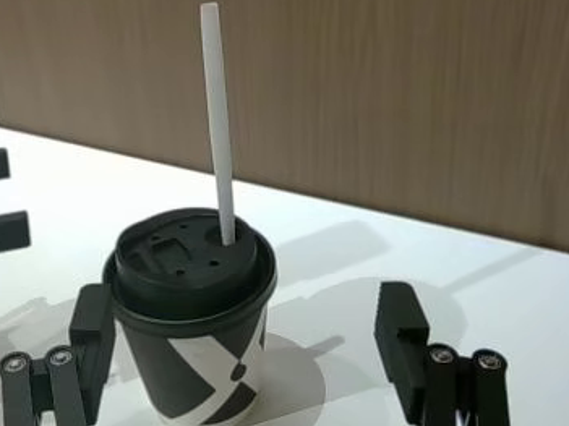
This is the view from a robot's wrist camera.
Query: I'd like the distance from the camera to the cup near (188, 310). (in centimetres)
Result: About 29.7 centimetres from the camera.
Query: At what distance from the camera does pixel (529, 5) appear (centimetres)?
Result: It's about 39.9 centimetres away.
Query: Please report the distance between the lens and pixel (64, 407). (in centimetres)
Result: Looks like 13.8 centimetres.
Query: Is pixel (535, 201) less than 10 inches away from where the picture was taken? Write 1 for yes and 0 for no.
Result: 0
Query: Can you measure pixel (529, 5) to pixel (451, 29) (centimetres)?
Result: 4.9 centimetres
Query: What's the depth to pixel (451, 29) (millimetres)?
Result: Somewhere near 428 millimetres.
